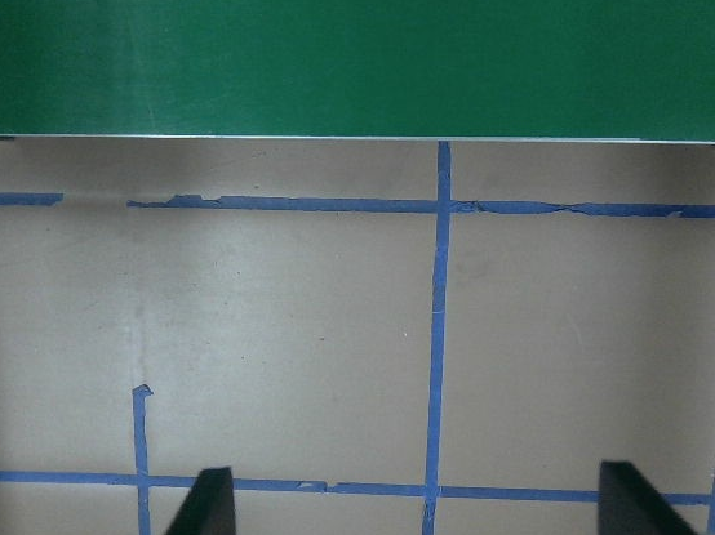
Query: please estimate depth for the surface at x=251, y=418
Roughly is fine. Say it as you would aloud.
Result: Five hundred five millimetres.
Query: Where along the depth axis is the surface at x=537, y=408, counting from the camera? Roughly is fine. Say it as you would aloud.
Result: Four hundred ninety millimetres.
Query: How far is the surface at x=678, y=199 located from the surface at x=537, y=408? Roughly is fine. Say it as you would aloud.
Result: One hundred ninety-nine millimetres.
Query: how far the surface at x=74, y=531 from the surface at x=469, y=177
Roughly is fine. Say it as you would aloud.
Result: Four hundred fifty-eight millimetres.
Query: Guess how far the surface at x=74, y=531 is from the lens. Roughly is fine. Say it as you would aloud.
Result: Five hundred thirty-two millimetres.
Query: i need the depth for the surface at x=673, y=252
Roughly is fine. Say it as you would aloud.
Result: Four hundred sixty-three millimetres.
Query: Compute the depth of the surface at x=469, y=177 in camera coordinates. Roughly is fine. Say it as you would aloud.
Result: Four hundred sixty-one millimetres.
